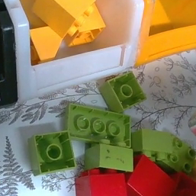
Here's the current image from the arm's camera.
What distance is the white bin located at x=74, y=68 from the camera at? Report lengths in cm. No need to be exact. 25
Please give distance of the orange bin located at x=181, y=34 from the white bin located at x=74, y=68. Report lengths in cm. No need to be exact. 13
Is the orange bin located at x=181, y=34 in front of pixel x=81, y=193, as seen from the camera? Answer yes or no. No.
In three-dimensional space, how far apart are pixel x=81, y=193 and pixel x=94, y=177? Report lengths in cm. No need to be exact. 2
